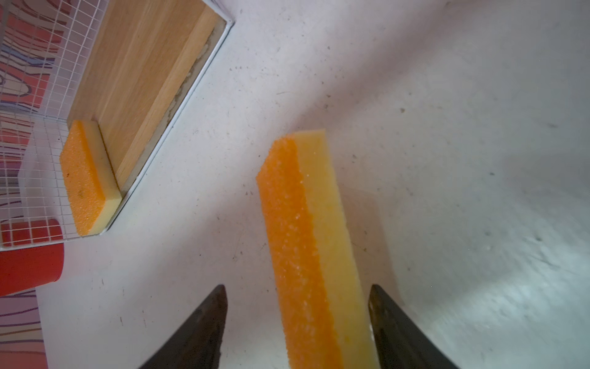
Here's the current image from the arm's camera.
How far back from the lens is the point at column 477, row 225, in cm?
around 9.7 centimeters
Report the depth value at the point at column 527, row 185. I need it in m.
around 0.089 meters
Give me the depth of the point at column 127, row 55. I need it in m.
around 0.232 meters
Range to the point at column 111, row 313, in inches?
around 10.7 inches
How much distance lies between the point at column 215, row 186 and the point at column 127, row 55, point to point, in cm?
around 18.8 centimeters
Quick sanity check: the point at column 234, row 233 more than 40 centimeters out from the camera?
no
